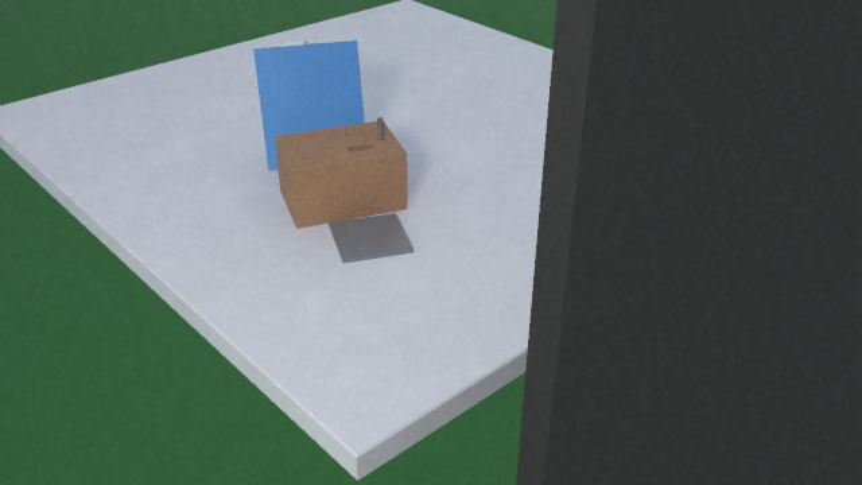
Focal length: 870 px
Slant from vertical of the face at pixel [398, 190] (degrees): 0
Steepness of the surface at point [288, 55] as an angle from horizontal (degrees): 72
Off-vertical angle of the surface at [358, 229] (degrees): 90
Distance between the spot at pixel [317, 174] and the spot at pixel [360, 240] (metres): 0.09
